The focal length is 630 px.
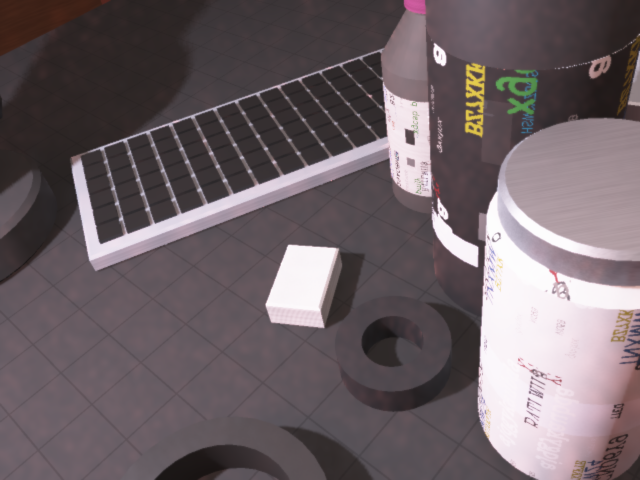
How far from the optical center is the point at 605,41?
0.754 ft

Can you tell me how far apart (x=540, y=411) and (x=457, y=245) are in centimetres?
10.6

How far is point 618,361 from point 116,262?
0.321 metres

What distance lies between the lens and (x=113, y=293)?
1.329 feet

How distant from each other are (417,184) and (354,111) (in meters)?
0.114

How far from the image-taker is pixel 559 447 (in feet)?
0.822

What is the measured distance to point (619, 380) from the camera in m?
0.213

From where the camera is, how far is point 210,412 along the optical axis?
13.04 inches

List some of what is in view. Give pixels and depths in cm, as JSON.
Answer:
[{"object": "keyboard", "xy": [230, 160], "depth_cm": 46.4}]

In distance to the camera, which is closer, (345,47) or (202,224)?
(202,224)

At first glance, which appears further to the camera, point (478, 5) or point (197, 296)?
point (197, 296)

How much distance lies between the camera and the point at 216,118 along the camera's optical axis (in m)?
0.504

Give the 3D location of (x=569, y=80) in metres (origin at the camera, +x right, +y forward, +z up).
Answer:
(0.095, 0.238, 0.060)

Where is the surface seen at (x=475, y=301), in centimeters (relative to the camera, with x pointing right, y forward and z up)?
(8.5, 34.2, -3.4)

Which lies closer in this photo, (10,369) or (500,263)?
(500,263)

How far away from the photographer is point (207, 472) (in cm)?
30.5

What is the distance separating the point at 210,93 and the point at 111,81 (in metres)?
0.116

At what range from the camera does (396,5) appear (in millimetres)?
637
